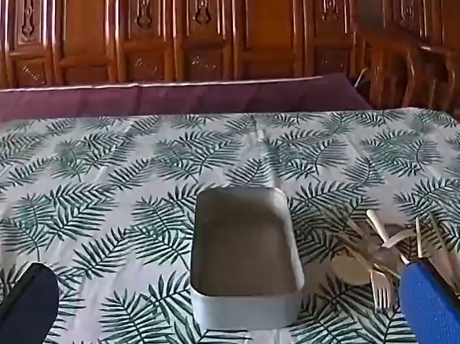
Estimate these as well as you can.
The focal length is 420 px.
check: width of the grey tray < 20 cm? Write 1 for yes and 0 for no. -> 1
What distance separates the grey tray from the camera in cm? -> Estimated at 50.9 cm.
